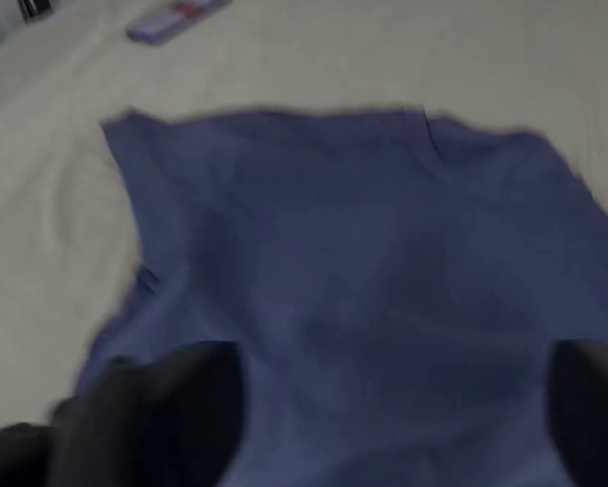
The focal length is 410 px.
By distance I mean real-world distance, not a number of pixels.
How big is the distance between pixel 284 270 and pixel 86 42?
0.517m

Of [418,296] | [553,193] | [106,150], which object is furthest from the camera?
[106,150]

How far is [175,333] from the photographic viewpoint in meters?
0.239

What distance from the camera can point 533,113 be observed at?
341 millimetres

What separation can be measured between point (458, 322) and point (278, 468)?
12.8cm

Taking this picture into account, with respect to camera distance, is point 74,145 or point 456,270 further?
point 74,145

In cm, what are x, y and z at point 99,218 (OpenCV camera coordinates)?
(-16.6, -1.3, 31.3)

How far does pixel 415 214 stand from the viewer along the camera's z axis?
0.910 feet

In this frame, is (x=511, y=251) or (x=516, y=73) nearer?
(x=511, y=251)

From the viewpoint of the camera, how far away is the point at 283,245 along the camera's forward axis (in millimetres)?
273

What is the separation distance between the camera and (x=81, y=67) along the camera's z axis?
1.573 ft

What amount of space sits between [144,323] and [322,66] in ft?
1.037

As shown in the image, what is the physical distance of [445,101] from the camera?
1.190 feet

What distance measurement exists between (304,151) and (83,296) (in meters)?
0.201

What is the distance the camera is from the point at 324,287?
25.1cm

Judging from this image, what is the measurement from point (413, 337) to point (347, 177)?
13.3 centimetres

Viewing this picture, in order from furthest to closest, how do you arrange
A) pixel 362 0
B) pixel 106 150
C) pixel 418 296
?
pixel 362 0, pixel 106 150, pixel 418 296

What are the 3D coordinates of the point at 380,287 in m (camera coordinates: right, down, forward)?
(0.045, 0.027, 0.248)

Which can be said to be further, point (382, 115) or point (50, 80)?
point (50, 80)

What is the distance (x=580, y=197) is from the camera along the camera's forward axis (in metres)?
0.263

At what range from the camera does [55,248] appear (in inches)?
11.77

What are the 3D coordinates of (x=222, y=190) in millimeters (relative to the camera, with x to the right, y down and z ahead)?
(-62, -38, 307)

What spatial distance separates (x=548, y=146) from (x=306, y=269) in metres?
0.226
